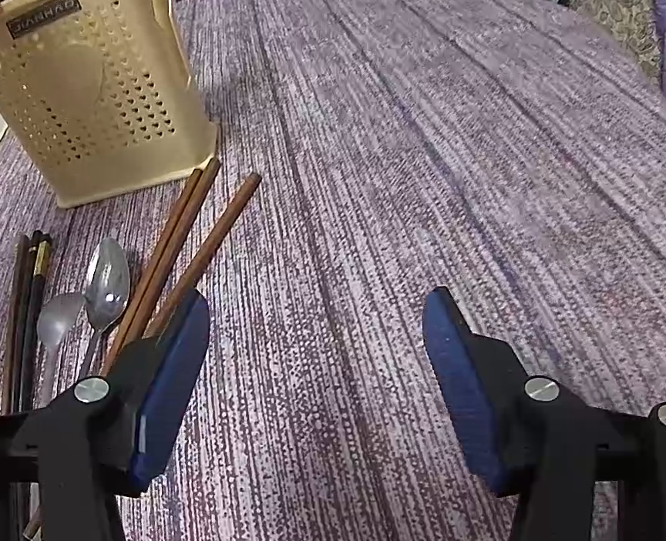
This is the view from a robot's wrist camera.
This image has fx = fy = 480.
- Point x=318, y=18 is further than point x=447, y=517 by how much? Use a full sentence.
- Seen from the camera, point x=318, y=18 lies further off than point x=447, y=517 by about 299 mm.
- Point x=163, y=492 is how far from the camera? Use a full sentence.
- Judging by eye, point x=163, y=492 is 177 mm from the camera.
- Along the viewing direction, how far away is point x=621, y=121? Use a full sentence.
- Point x=621, y=121 is at a depth of 260 mm.
